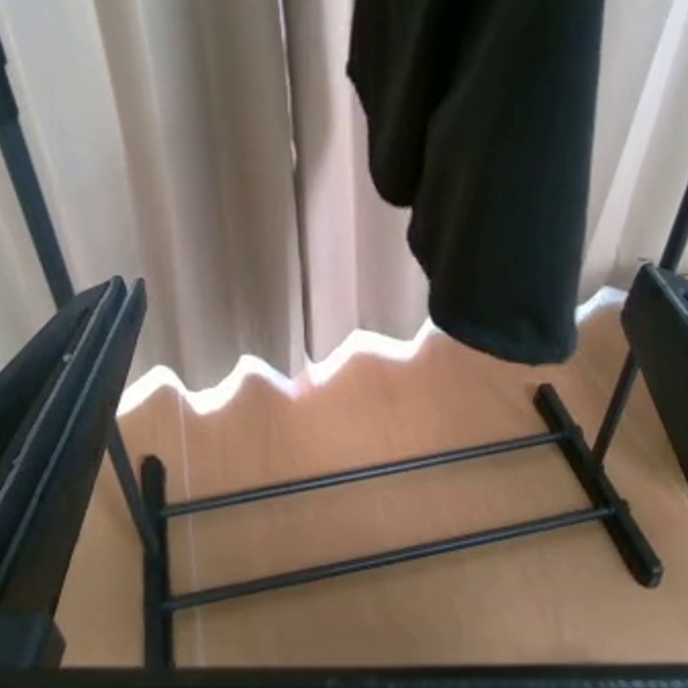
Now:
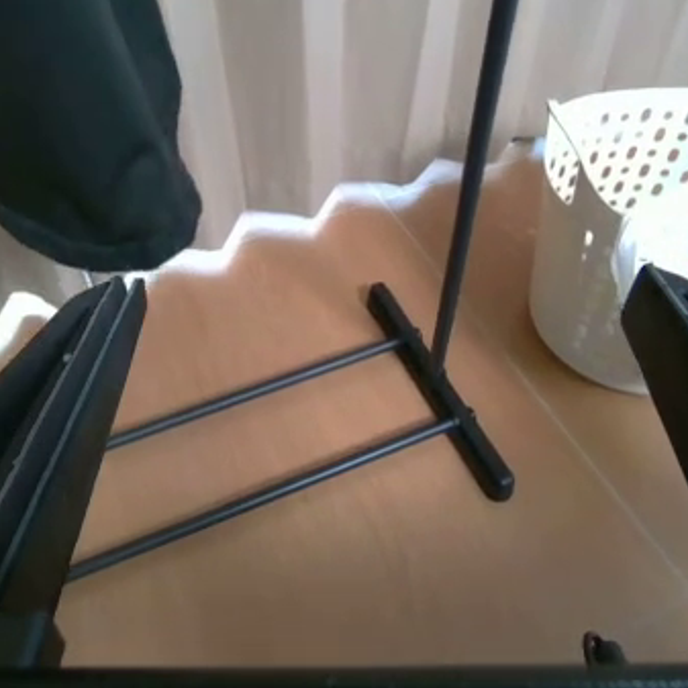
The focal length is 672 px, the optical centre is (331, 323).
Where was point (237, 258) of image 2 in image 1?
[424, 347]
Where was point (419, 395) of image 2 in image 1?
[578, 483]
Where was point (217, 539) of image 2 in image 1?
[400, 577]
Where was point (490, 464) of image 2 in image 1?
[642, 552]
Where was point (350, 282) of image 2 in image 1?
[520, 380]
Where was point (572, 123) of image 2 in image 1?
out of view
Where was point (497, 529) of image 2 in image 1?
[643, 611]
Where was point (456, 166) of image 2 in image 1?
[619, 290]
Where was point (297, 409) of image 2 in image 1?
[470, 481]
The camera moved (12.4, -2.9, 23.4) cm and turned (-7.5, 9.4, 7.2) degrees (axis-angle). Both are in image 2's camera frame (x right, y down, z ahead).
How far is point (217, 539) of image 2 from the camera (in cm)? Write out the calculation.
In image 1: (400, 577)
Lens distortion: small
With the camera's turn undone = (400, 577) rotated by (7.5, -9.4, -7.2) degrees = (314, 476)
Parallax in x = 314 − 217 = 97 px
Pixels from centre = 314 − 331 = -17 px
Depth = (focal length × move right − pixels from centre × move ahead) / parallax = (672 × 12.4 − (-17) × 23.4) / 97 = (8332.8 − (-397.8)) / 97 = 8730.6 / 97 = 90.0 cm
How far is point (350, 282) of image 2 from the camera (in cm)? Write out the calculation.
In image 1: (520, 380)
Lens distortion: small
With the camera's turn undone = (520, 380) rotated by (7.5, -9.4, -7.2) degrees = (405, 275)
Parallax in x = 405 − 350 = 55 px
Pixels from centre = 405 − 331 = 74 px
Depth = (focal length × move right − pixels from centre × move ahead) / parallax = (672 × 12.4 − 74 × 23.4) / 55 = (8332.8 − 1731.6) / 55 = 6601.2 / 55 = 120.0 cm
